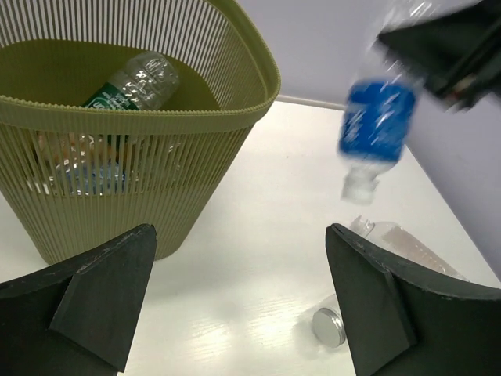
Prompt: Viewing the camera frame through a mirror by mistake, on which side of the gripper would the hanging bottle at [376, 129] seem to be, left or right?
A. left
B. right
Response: A

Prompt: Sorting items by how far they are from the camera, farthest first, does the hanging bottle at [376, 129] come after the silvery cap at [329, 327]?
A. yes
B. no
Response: A

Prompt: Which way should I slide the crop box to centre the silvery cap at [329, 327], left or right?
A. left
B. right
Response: B

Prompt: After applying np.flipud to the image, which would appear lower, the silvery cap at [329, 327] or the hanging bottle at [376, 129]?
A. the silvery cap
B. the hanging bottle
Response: B

